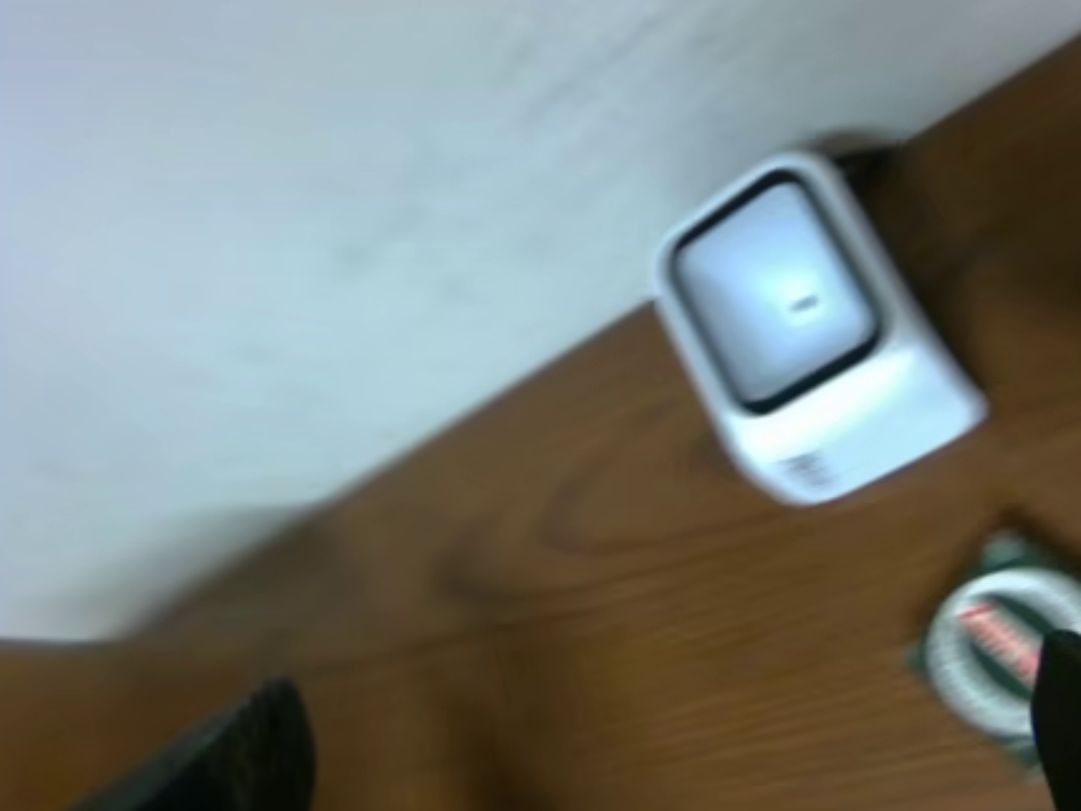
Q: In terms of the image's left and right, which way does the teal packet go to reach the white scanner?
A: Left
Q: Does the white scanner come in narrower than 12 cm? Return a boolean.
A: True
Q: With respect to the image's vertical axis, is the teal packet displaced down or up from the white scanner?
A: Down
